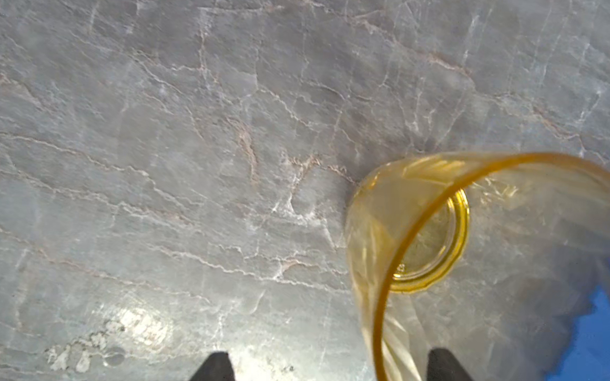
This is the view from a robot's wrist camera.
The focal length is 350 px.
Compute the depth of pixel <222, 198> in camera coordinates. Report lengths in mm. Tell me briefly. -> That's 170 mm.
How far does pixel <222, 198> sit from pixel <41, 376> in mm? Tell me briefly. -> Best guess: 115 mm.
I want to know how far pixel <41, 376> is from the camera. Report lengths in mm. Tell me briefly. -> 177 mm from the camera.
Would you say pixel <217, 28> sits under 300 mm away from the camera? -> Yes
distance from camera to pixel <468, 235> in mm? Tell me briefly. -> It's roughly 185 mm from the lens.
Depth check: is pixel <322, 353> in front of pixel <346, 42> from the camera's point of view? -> No
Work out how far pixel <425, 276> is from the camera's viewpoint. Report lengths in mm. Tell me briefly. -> 185 mm, roughly.
